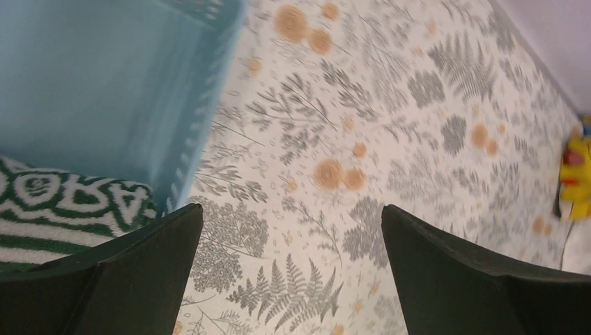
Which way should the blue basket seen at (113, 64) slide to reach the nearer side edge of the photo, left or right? left
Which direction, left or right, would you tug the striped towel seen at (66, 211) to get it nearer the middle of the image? right
